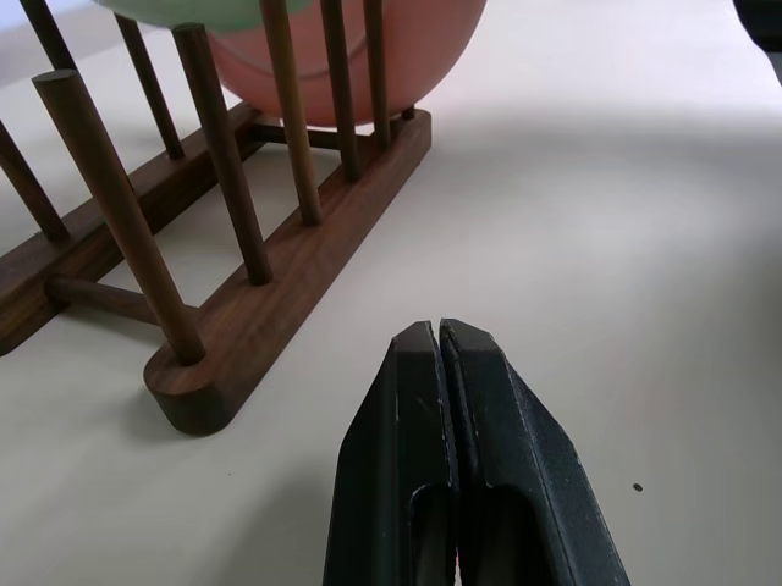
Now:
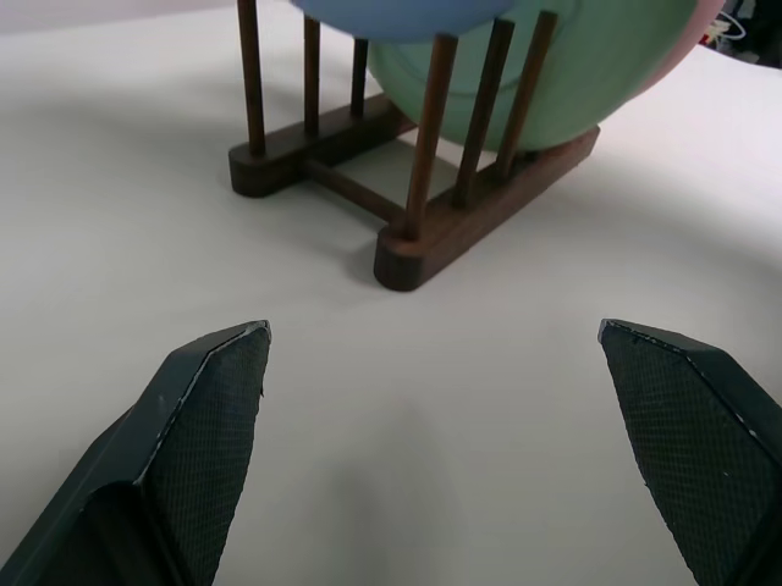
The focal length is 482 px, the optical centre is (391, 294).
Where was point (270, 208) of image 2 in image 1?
[20, 363]
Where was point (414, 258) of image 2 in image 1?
[200, 389]
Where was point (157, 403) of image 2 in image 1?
on the gripper
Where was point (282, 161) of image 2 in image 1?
[15, 297]
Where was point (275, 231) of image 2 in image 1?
[25, 399]
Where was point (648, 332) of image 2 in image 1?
on the gripper
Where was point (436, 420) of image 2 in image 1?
out of view
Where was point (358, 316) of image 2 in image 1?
[148, 500]
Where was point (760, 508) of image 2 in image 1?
on the gripper
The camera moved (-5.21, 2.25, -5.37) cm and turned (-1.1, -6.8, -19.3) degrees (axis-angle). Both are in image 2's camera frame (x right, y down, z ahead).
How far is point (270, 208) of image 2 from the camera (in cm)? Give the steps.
Same point in image 1: (20, 363)
Lens distortion: too large to triangulate
Depth ≈ 23.6 cm
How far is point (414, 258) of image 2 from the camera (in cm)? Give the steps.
Same point in image 1: (200, 389)
Lens distortion: small
Without the rotation = (200, 389) rotated by (1.1, 6.8, 19.3) degrees = (245, 320)
Parallax in x = 245 - 414 = -169 px
Pixels from centre = 245 - 391 = -146 px
Depth = (focal length × move right - pixels from centre × move ahead) / parallax = (482 × (-5.21) - (-146) × (-5.37)) / (-169) = (-2511.22 - 784.02) / (-169) = -3295.24 / (-169) = 19.5 cm
